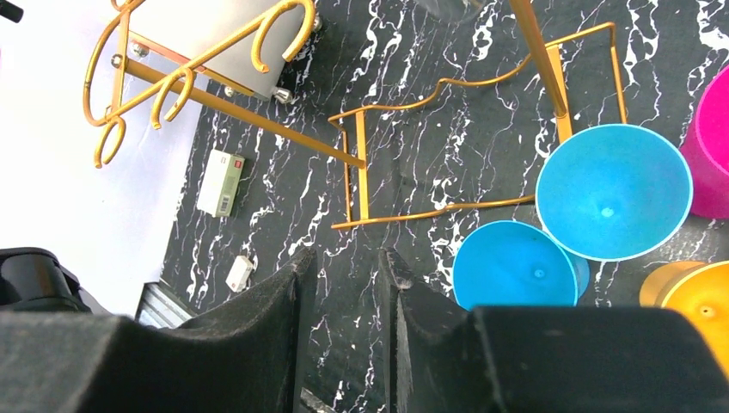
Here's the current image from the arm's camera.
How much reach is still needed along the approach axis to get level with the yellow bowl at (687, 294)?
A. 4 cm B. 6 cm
A.

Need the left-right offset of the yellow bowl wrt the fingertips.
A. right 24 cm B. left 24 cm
A.

